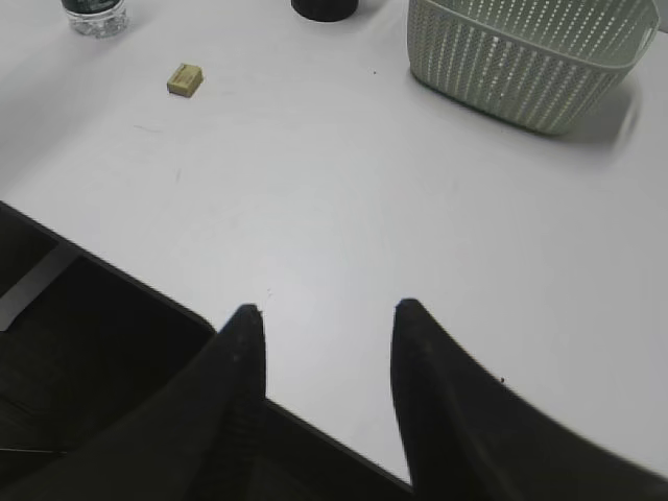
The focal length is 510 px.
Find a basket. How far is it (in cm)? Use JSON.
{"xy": [521, 63], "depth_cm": 42.9}
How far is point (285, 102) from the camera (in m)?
0.490
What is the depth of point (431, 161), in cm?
45.8
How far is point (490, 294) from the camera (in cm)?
38.2
